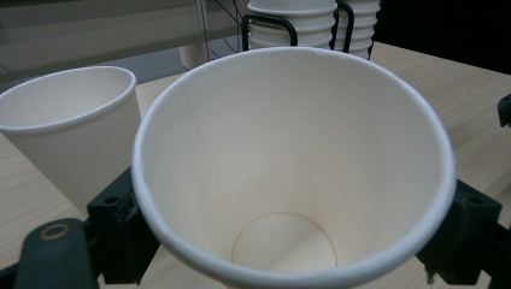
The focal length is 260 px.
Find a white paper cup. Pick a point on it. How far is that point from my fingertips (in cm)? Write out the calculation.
Where the fingertips would meet: pixel (277, 162), depth ≈ 11.4 cm
White paper cup: pixel (53, 105), depth ≈ 20.0 cm
Forward = object depth - fingertip depth = 20.0 - 11.4 = 8.6 cm
Right of the fingertips ≈ -16.5 cm
Down from the fingertips ≈ -3.8 cm
Straight-line distance = √(forward² + right² + down²) = √(8.6² + (-16.5)² + (-3.8)²) = 19.0 cm
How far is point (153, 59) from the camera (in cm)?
191.2
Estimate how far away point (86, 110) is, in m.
0.22
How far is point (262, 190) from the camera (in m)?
0.14
